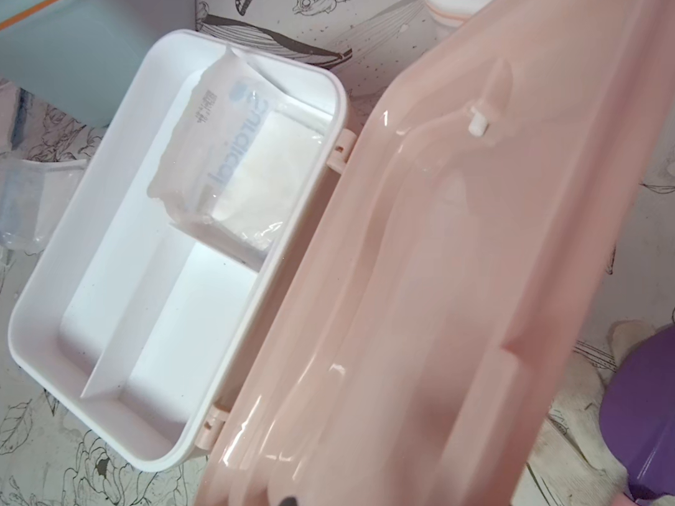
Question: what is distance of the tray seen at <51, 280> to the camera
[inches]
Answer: 11.4

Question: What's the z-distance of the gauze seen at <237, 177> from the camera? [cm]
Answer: 25.9

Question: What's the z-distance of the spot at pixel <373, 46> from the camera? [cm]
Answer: 39.7

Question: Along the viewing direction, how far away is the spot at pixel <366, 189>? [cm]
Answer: 20.8

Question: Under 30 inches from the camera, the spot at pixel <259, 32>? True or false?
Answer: true

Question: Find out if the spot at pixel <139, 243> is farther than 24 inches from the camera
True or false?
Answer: false

